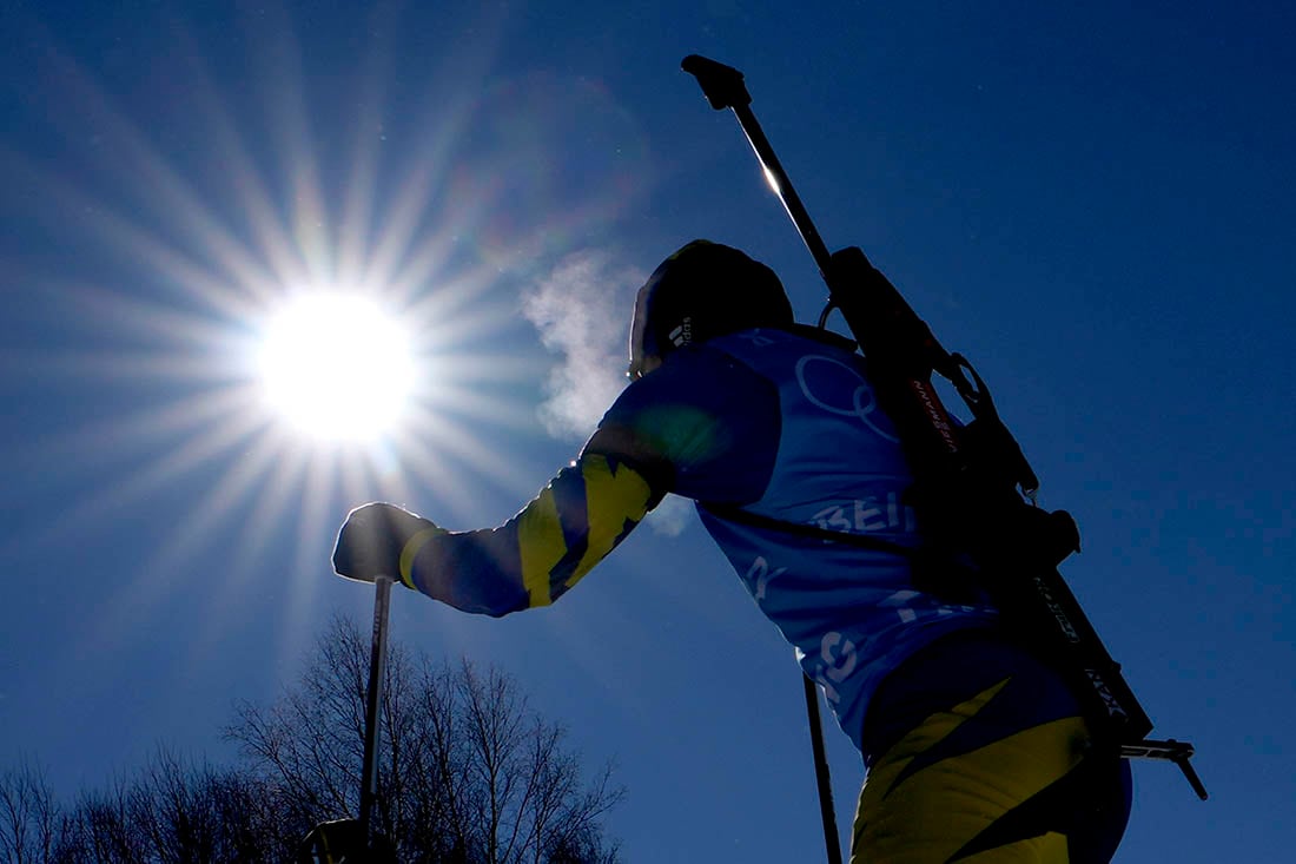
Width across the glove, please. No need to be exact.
0.1 m
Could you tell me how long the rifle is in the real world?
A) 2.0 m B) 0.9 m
B
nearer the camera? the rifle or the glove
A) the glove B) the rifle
B
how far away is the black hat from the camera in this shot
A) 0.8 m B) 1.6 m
B
